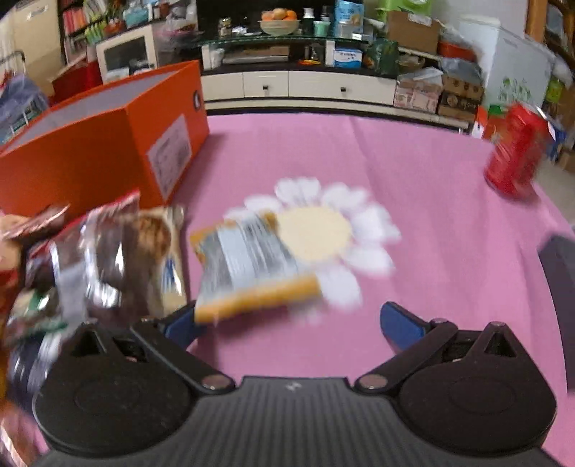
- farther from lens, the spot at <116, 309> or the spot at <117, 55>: the spot at <117, 55>
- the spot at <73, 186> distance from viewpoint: 16.6 centimeters
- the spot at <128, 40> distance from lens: 104.2 centimeters
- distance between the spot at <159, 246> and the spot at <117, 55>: 186.2 centimeters
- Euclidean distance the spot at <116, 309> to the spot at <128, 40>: 181.2 centimeters
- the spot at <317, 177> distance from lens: 24.4 centimeters
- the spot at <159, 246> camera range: 16.0 centimeters
